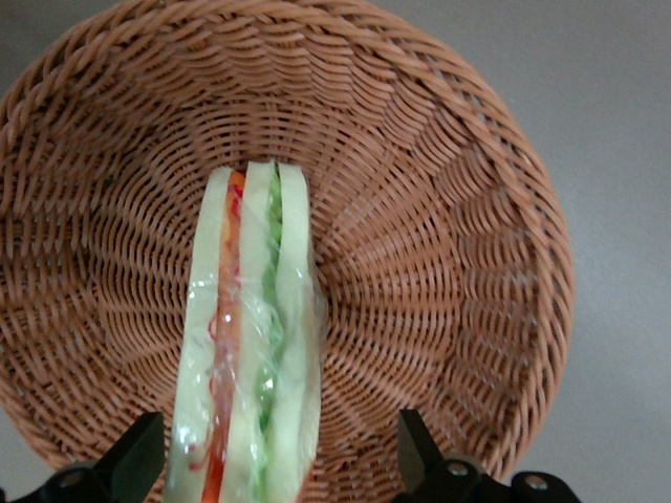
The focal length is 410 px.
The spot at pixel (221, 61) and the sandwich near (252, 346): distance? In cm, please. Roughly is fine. 13 cm.
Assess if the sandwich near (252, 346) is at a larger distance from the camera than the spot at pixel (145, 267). No.
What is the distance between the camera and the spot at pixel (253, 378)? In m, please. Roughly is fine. 0.14 m.
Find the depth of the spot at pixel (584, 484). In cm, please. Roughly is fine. 26 cm.
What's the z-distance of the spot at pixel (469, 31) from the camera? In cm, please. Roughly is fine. 21 cm.
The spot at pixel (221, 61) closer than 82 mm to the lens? No.
